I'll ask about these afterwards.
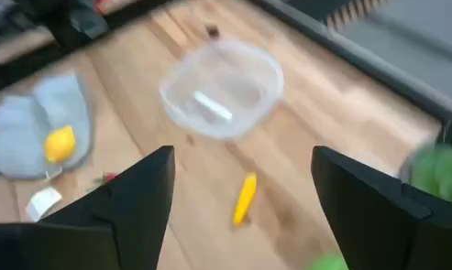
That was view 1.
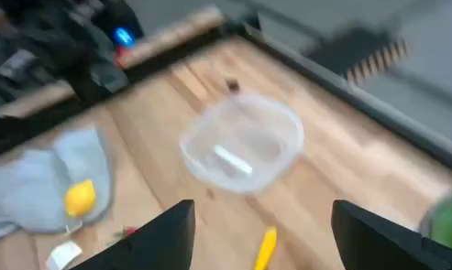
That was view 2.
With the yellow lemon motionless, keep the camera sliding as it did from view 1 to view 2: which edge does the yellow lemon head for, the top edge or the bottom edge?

the bottom edge

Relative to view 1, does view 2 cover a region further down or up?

up

